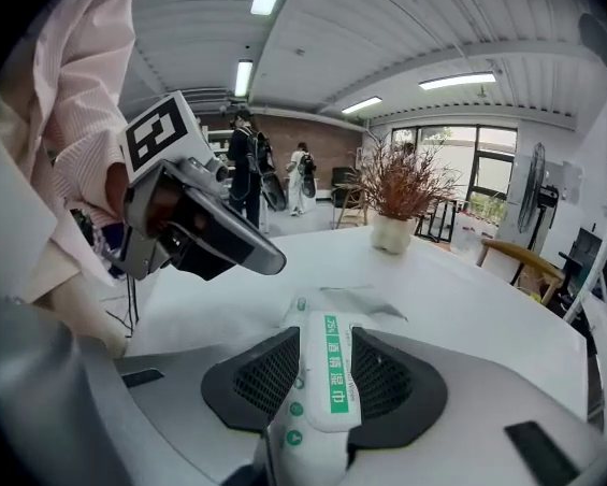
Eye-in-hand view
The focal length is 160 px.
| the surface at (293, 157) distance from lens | 3.38 meters |
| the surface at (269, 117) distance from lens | 3.94 meters |
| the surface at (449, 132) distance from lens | 2.64 meters |
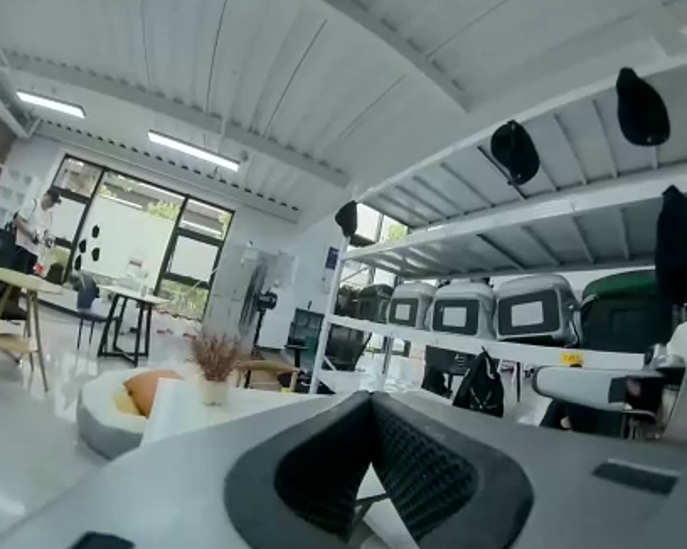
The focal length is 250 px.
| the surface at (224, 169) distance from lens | 3.92 meters |
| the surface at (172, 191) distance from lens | 4.17 meters |
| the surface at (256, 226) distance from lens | 4.71 meters |
